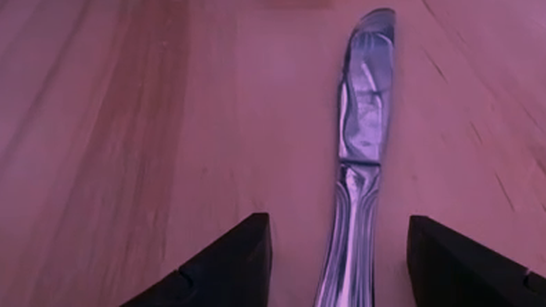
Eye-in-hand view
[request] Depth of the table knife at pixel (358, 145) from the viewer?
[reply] Around 0.131 metres
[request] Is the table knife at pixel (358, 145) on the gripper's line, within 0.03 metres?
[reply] Yes
